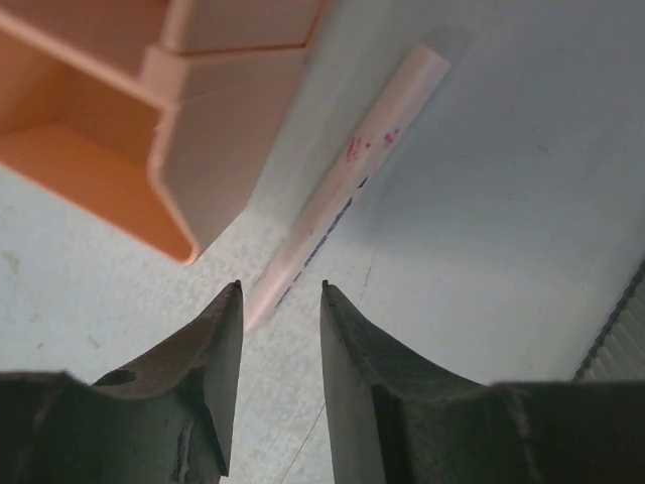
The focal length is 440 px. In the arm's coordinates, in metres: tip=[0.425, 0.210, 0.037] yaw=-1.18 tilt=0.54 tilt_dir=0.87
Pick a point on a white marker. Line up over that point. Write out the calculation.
White marker: at (419, 75)
Where the gripper would land: (298, 260)
Gap right in the picture ≈ 0.037 m
Gap up in the picture ≈ 0.069 m
Picture right, in the arm's axes = (cos(yaw), sin(yaw)) = (cos(-1.18), sin(-1.18)) = (0.381, -0.925)
Picture up, in the arm's axes = (-sin(yaw), cos(yaw)) = (0.925, 0.381)
Move = gap right * picture right + gap up * picture up = 0.037 * (0.381, -0.925) + 0.069 * (0.925, 0.381) = (0.078, -0.008) m
New position = tip + move = (0.425, 0.210) + (0.078, -0.008) = (0.503, 0.202) m
Length of the move = sqrt(0.078^2 + (-0.008)^2) = 0.078 m
Lined up before the move (within 0.02 m)? 0.078 >= 0.02, so no
